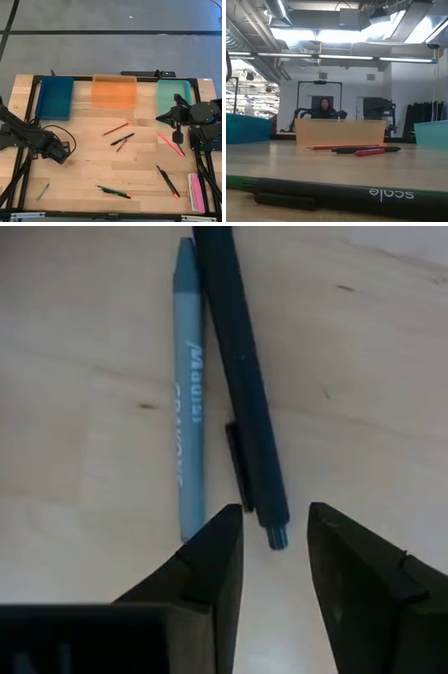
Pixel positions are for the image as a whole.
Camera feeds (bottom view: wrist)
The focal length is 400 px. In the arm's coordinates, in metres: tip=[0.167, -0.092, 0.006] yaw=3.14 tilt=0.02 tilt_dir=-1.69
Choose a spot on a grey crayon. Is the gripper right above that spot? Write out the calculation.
Grey crayon: pixel (189, 413)
Where the gripper would land: (266, 502)
Error right in the picture ≈ -0.022 m
Error up in the picture ≈ 0.027 m
Picture right, in the arm's axes = (cos(yaw), sin(yaw)) = (cos(3.14), sin(3.14)) = (-1.000, 0.002)
Picture up, in the arm's axes = (-sin(yaw), cos(yaw)) = (-0.002, -1.000)
Move = error right × picture right + error up × picture up = -0.022 × (-1.000, 0.002) + 0.027 × (-0.002, -1.000) = (0.022, -0.027) m
Goal = tip + move = (0.167, -0.092) + (0.022, -0.027) = (0.189, -0.119) m
Length of the move = √(0.022² + (-0.027)²) = 0.035 m
Lined up (within 0.02 m)? 0.035 ≥ 0.02, so no
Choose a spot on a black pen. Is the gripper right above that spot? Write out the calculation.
Black pen: pixel (241, 388)
Where the gripper would land: (266, 502)
Error right in the picture ≈ -0.007 m
Error up in the picture ≈ 0.034 m
Picture right, in the arm's axes = (cos(yaw), sin(yaw)) = (cos(3.14), sin(3.14)) = (-1.000, 0.002)
Picture up, in the arm's axes = (-sin(yaw), cos(yaw)) = (-0.002, -1.000)
Move = error right × picture right + error up × picture up = -0.007 × (-1.000, 0.002) + 0.034 × (-0.002, -1.000) = (0.007, -0.034) m
Goal = tip + move = (0.167, -0.092) + (0.007, -0.034) = (0.174, -0.126) m
Length of the move = √(0.007² + (-0.034)²) = 0.035 m
Lined up (within 0.02 m)? 0.035 ≥ 0.02, so no
